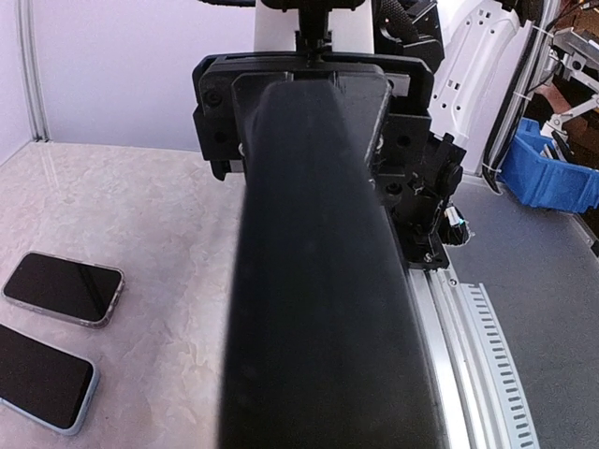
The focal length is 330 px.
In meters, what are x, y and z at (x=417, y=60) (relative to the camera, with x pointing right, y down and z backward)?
(0.049, -0.069, -0.121)

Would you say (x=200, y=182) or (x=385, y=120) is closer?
(x=385, y=120)

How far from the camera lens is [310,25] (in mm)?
105

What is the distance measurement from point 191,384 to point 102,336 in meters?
0.103

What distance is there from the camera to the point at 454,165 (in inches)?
14.74

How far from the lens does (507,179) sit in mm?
621

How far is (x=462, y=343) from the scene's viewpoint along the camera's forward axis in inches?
12.66

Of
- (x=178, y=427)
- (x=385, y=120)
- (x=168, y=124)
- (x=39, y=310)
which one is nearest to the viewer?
(x=385, y=120)

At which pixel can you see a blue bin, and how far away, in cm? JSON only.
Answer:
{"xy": [552, 178], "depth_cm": 51.5}

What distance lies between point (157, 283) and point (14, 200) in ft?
1.063

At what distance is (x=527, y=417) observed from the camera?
0.816 ft

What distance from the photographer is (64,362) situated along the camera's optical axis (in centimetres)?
22.7

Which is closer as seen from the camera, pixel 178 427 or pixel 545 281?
pixel 178 427

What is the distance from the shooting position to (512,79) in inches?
20.57

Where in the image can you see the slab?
[323,309]

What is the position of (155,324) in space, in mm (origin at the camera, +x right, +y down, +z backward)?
(-142, 97, -294)

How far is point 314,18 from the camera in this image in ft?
0.329

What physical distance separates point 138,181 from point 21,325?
28.3 centimetres

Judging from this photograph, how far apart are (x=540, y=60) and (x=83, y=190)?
84.3cm
